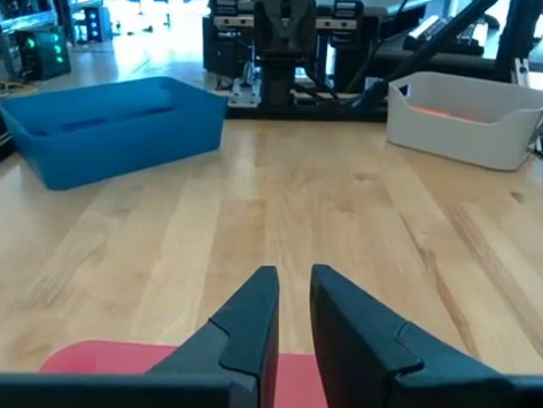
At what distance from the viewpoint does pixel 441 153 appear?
595 millimetres

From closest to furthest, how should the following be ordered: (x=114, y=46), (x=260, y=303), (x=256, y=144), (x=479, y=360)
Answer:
(x=260, y=303)
(x=479, y=360)
(x=256, y=144)
(x=114, y=46)

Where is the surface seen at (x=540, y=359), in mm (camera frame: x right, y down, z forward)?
(176, 102, 287)

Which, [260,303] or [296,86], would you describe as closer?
[260,303]

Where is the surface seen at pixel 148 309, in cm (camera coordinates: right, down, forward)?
(-9.2, 7.8, 31.7)

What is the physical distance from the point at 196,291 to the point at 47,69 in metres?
4.908

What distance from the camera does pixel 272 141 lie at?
637mm

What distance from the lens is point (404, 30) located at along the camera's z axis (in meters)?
1.073

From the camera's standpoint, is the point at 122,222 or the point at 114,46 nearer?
the point at 122,222

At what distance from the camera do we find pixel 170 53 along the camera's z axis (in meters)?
4.918

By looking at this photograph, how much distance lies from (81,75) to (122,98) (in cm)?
416.2

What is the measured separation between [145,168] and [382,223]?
29.6 cm

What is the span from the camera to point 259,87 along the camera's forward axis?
744 millimetres

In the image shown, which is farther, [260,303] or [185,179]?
[185,179]

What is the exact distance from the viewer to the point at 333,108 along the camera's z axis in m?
0.730

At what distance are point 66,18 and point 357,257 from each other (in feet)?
18.587

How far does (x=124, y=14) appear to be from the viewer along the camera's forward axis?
5.176 metres

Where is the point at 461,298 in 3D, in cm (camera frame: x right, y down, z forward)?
(14.7, 7.4, 34.0)

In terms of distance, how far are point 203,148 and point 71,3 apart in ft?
17.861

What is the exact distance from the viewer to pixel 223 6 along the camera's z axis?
548mm

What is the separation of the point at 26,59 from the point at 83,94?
14.859 ft

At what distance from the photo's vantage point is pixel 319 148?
2.032ft

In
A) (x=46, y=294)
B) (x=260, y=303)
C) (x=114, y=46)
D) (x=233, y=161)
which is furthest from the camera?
(x=114, y=46)
